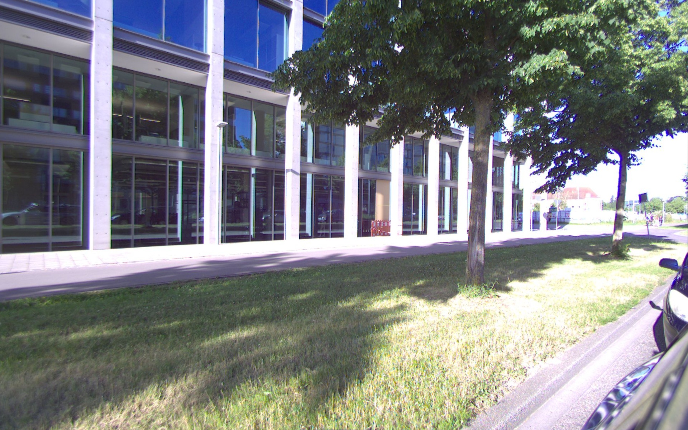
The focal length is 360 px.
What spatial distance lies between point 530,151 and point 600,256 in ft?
15.2

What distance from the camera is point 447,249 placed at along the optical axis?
14450 millimetres

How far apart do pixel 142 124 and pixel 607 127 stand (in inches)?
1024

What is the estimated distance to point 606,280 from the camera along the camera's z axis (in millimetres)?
7407

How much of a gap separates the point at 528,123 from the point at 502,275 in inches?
302

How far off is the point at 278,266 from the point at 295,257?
1.62 m

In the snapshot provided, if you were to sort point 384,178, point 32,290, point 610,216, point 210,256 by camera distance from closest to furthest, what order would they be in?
point 32,290
point 210,256
point 384,178
point 610,216

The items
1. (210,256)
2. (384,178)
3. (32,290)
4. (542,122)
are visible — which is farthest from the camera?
(384,178)

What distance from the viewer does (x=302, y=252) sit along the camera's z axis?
39.7 ft

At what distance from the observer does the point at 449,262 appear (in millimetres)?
10090

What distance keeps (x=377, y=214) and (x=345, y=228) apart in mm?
4416

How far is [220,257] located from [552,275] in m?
8.77

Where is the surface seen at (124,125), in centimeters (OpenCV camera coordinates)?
(-1488, -567, 2465)

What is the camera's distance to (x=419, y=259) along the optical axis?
10772 mm

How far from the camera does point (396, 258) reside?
11.5 m

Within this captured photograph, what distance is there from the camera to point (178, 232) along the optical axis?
1690 centimetres

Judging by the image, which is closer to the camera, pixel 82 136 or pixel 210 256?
pixel 210 256

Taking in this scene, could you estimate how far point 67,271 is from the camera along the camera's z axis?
26.5 ft

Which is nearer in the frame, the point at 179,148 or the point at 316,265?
the point at 316,265

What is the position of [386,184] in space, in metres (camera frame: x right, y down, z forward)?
(3.09, -1.65, 23.36)

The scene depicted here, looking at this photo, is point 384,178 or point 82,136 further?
point 384,178

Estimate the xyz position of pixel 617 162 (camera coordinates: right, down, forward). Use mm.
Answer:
(11923, -2010, 15275)

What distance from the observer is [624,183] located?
1292cm
